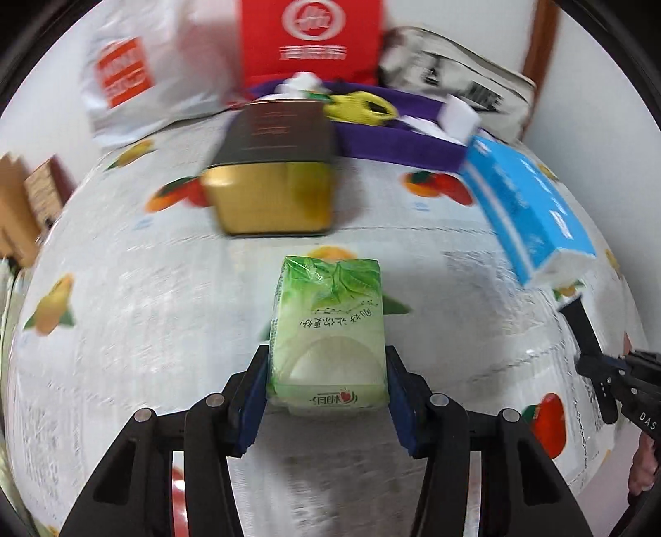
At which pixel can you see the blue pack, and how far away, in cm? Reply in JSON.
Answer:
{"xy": [528, 210], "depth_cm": 14.8}

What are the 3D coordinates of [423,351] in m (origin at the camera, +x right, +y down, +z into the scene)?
(0.057, 0.038, 0.138)

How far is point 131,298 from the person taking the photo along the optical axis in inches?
5.55

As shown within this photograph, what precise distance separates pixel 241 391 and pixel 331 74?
457mm

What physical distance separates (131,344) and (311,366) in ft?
0.40

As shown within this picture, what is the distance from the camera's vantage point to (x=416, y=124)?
0.27 metres

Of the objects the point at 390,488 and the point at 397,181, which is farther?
the point at 397,181

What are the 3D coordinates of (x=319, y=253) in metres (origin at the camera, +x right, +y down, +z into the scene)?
(-0.004, -0.023, 0.171)

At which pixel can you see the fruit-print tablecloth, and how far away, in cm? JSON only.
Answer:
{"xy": [124, 330], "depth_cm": 12.8}

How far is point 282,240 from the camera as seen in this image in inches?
6.89

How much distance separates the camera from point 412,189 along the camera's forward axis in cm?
22.0

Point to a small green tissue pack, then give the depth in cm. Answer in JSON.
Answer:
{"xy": [326, 326], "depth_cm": 10.8}

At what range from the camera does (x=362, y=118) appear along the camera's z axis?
0.23 metres

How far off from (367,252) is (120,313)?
18.2cm

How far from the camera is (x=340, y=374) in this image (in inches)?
3.84

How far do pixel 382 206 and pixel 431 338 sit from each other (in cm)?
11.6

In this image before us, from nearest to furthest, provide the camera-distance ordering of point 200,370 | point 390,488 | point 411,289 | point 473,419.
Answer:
point 473,419, point 390,488, point 200,370, point 411,289

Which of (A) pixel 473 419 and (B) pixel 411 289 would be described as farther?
(B) pixel 411 289

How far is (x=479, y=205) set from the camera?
0.22 m

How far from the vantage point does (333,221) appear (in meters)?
0.19
